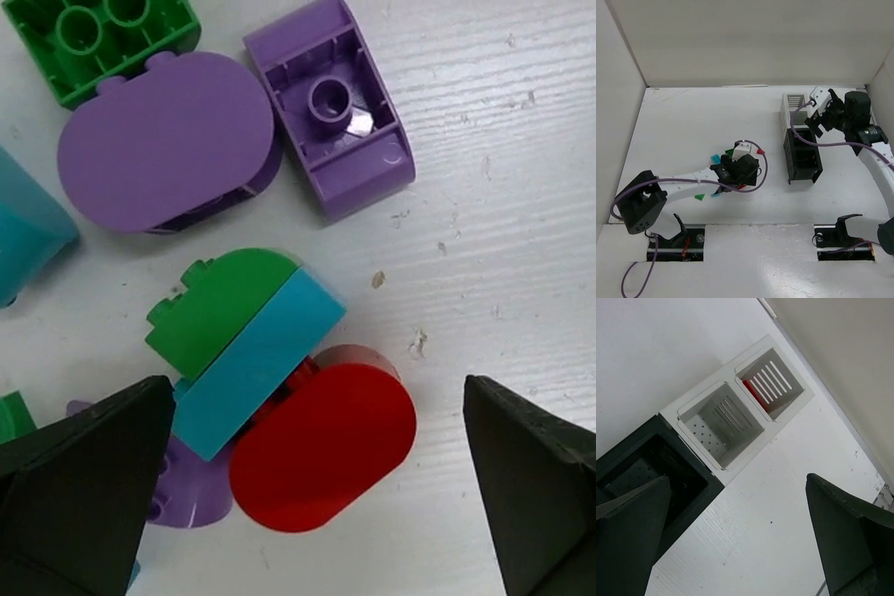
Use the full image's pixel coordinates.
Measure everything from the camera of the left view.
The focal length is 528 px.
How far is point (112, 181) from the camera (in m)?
0.15
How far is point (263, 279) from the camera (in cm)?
15.2
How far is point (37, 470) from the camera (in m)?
0.09
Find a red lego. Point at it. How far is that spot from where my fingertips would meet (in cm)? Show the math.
Where the fingertips would meet: pixel (314, 387), depth ≈ 14.9 cm
Red lego: pixel (328, 451), depth ≈ 16.1 cm
Forward = object depth - fingertip depth = 16.1 - 14.9 = 1.2 cm
Right of the fingertips ≈ 0.4 cm
Down from the fingertips ≈ 2.1 cm
Total distance = √(forward² + right² + down²) = √(1.2² + 0.4² + 2.1²) = 2.5 cm
